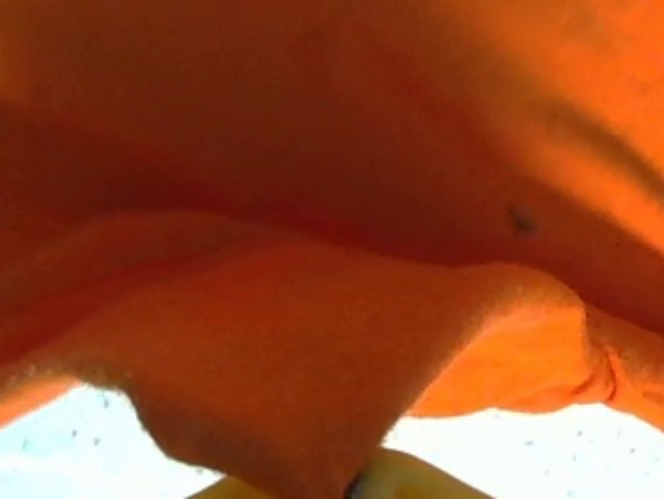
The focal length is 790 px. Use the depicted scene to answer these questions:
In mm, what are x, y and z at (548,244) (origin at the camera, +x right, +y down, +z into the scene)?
(69, -2, 250)

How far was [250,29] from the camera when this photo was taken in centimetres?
20.1

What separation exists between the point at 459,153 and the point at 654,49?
2.46 inches

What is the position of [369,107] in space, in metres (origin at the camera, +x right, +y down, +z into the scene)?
(0.010, -0.040, 0.217)

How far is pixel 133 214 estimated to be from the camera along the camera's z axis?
0.214 metres

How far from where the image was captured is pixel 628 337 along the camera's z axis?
0.259 m

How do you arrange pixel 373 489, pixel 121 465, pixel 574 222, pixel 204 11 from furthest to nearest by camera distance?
pixel 121 465
pixel 574 222
pixel 204 11
pixel 373 489

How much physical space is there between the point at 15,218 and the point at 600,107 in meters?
0.167

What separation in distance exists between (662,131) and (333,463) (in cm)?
19.0

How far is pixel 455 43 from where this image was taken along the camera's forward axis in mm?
210

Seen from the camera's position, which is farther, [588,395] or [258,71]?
[588,395]

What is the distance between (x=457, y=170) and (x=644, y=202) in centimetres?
6.4

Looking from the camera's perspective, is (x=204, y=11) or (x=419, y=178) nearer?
(x=204, y=11)

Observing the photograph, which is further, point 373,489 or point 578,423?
point 578,423

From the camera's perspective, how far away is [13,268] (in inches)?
8.03

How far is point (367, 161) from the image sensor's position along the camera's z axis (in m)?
0.225

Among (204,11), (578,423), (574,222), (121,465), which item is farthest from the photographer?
(578,423)

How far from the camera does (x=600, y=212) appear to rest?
246mm

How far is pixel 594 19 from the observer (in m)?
0.212

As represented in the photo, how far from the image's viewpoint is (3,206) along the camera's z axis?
0.207 meters

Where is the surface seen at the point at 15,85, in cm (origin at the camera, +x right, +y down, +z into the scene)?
(-8.1, -4.2, 19.8)

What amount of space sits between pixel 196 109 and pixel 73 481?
0.482ft

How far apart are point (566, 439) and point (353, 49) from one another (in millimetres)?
179
